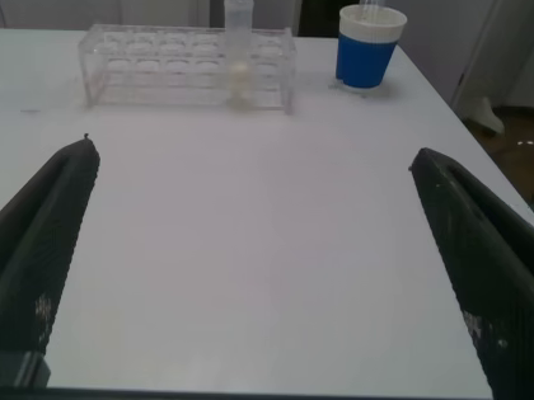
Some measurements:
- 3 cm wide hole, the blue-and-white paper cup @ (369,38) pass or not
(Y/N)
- N
